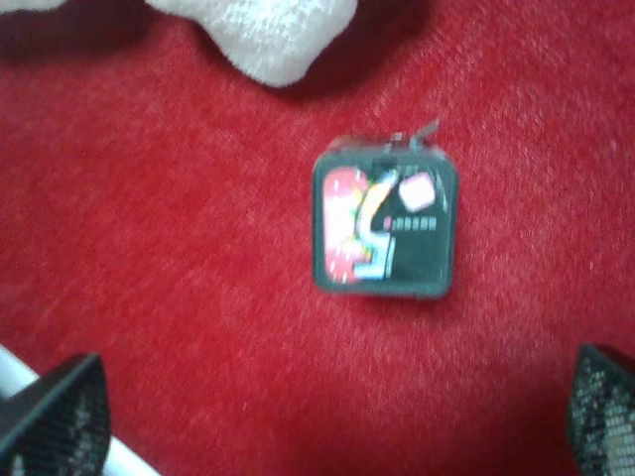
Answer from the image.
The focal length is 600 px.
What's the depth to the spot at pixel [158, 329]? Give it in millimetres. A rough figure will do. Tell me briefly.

276 mm.

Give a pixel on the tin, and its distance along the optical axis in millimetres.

[386, 219], 177 mm

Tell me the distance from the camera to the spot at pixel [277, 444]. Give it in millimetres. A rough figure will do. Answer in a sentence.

It's 287 mm away.

